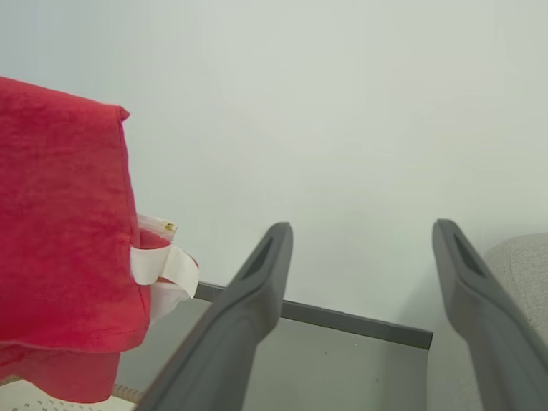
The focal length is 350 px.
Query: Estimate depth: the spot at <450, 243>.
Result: That's 84 mm.
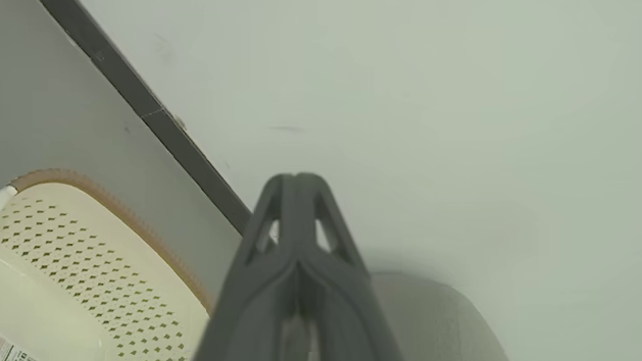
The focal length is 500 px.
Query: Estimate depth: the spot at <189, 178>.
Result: That's 783 mm.
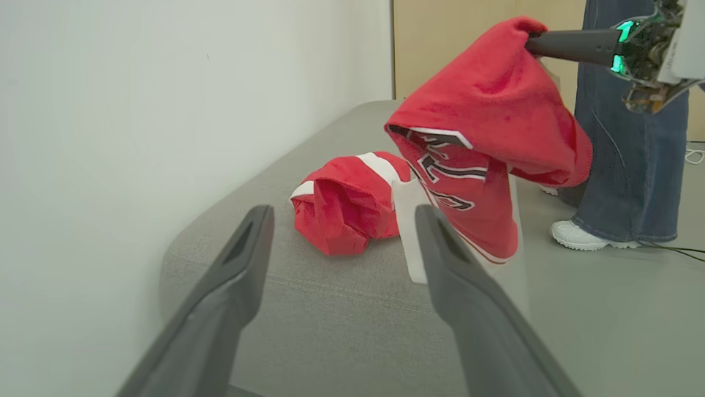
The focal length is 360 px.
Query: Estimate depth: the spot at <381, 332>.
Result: That's 435 mm.
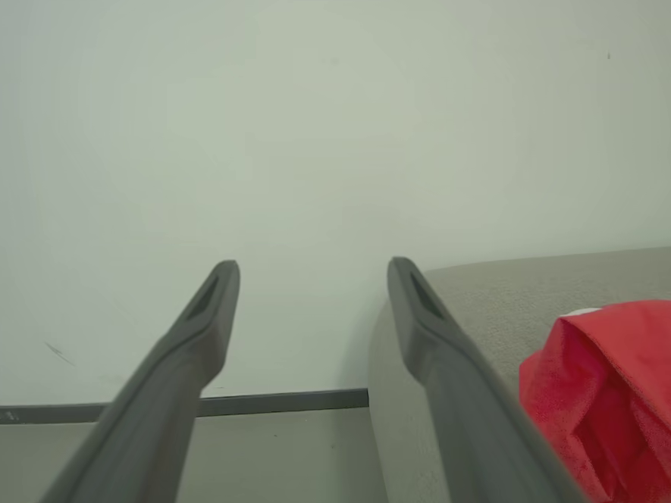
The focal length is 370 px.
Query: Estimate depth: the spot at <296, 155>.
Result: That's 484 mm.
